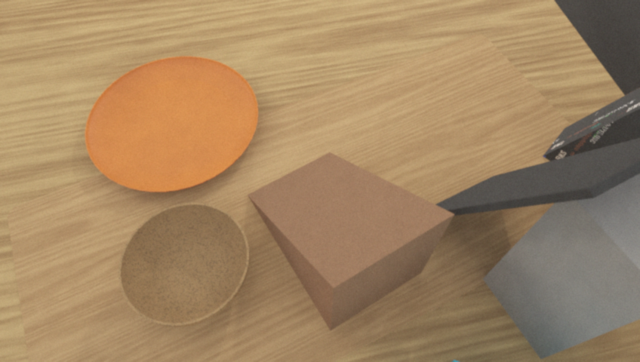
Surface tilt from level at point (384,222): 37 degrees
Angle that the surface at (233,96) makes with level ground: 14 degrees
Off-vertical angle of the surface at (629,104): 19 degrees
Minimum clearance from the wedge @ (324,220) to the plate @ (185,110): 3.0 cm
